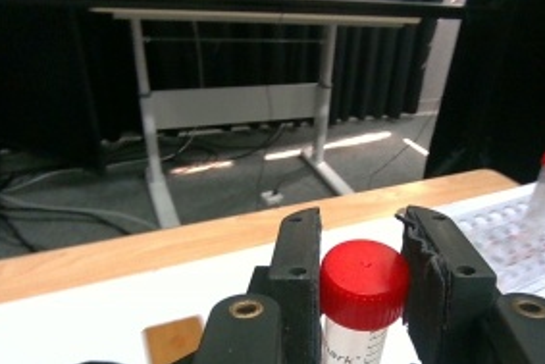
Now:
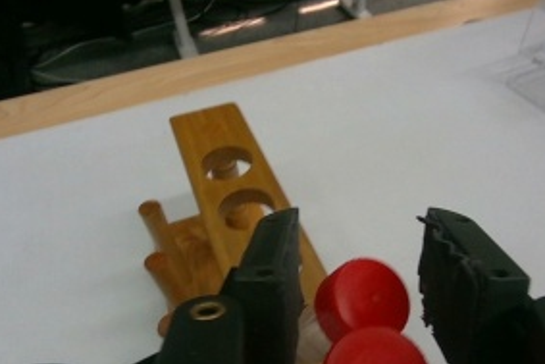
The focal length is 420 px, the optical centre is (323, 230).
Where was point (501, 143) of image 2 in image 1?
hidden
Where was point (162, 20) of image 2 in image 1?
[137, 156]
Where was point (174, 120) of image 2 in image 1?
[148, 330]
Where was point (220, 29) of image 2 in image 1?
[190, 168]
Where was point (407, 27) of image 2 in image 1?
[351, 212]
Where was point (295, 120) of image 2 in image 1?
hidden
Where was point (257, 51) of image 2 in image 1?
[222, 226]
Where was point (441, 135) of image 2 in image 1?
hidden
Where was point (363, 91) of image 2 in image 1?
hidden
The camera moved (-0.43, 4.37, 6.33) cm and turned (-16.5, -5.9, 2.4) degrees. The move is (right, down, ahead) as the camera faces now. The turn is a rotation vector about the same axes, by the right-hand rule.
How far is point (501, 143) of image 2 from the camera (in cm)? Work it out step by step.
Same point in image 1: hidden, so can't triangulate
Estimated depth ≈ 32.6 cm
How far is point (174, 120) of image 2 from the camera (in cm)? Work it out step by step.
Same point in image 1: (148, 330)
Lens distortion: small
With the camera's turn undone = (148, 330) rotated by (16.5, 5.9, -2.4) degrees = (203, 212)
Shift in y = 212 - 120 = 92 px
Pixels from centre = 212 - 230 = -18 px
Depth = (focal length * move down - pixels from centre * move ahead) / shift = (420 * 4.37 - (-18) * 6.33) / 92 = (1835.4 - (-113.94)) / 92 = 1949.34 / 92 = 21.2 cm
